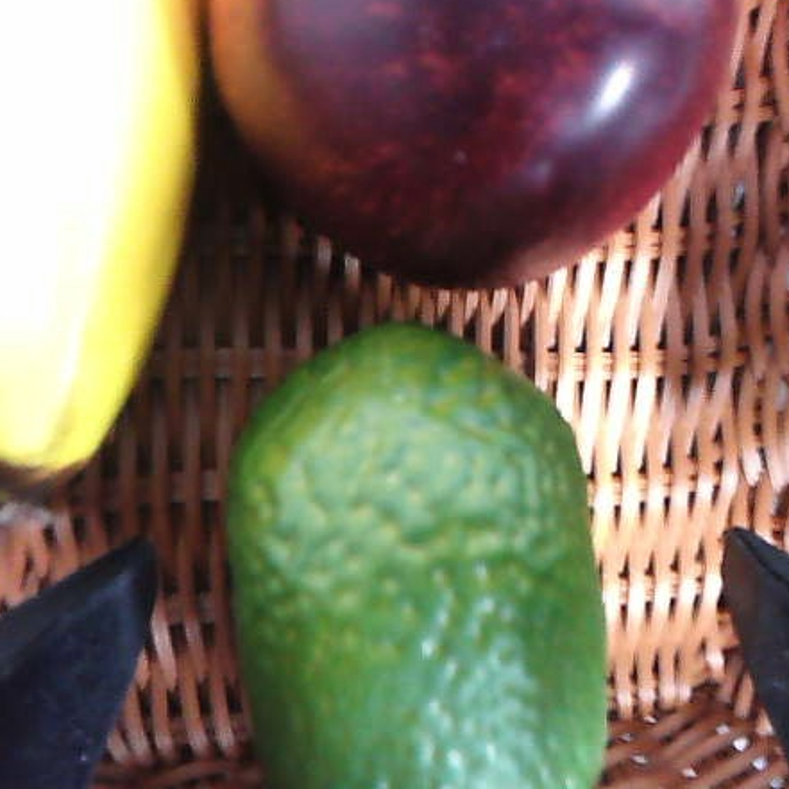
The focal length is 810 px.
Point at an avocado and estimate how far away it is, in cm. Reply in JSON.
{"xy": [414, 469], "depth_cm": 9.6}
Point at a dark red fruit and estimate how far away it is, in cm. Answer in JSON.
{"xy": [466, 92], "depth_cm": 8.7}
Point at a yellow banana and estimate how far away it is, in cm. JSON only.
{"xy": [27, 181], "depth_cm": 9.8}
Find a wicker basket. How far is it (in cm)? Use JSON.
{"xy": [788, 288], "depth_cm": 14.8}
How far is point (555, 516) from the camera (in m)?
0.102
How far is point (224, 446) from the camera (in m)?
0.144
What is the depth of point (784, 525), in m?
0.153
